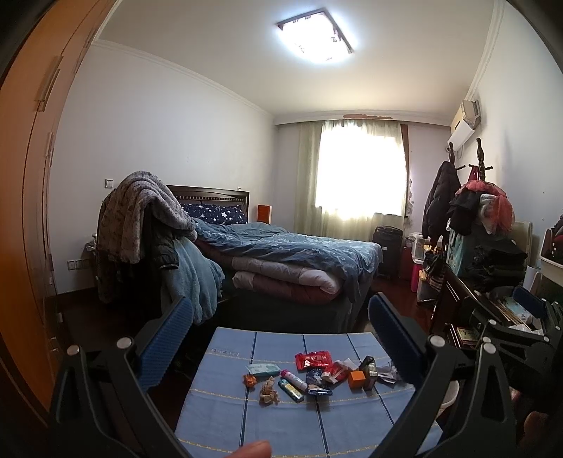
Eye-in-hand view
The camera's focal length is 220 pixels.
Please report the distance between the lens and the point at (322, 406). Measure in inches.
15.0
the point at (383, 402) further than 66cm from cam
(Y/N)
N
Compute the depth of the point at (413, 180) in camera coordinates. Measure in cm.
284.1
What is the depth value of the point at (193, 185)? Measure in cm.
249.9
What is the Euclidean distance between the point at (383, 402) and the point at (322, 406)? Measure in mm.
155
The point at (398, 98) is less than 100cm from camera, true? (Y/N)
N
